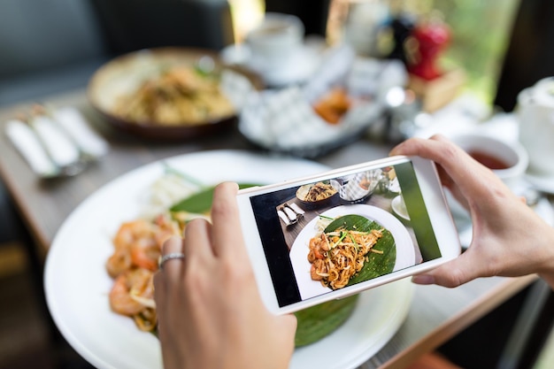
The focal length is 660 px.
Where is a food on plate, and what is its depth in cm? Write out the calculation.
Location: (148, 249)
Opposite edges: (116, 234), (342, 321)
Span in the image = √((342 - 116)² + (321 - 234)²) = 242 px
True span ≈ 21.3 cm
Depth = focal length · true span / span in the image = 660 · 21.3 / 242 = 58.1 cm
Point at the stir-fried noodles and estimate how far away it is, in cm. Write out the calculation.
Location: (176, 99)
Opposite edges: (116, 103), (225, 96)
Span in the image = √((225 - 116)² + (103 - 96)²) = 109 px
True span ≈ 13.0 cm
Depth = focal length · true span / span in the image = 660 · 13.0 / 109 = 78.7 cm
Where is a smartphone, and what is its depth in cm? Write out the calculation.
Location: (345, 230)
Opposite edges: (250, 253), (446, 207)
Span in the image = √((446 - 250)² + (253 - 207)²) = 201 px
True span ≈ 14.6 cm
Depth = focal length · true span / span in the image = 660 · 14.6 / 201 = 47.9 cm
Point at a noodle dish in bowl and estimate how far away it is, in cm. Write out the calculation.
Location: (171, 93)
Opposite edges: (88, 93), (257, 88)
Span in the image = √((257 - 88)² + (93 - 88)²) = 169 px
True span ≈ 20.7 cm
Depth = focal length · true span / span in the image = 660 · 20.7 / 169 = 80.8 cm
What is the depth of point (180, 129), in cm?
73.7
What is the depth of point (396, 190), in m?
0.488
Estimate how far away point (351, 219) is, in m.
0.478
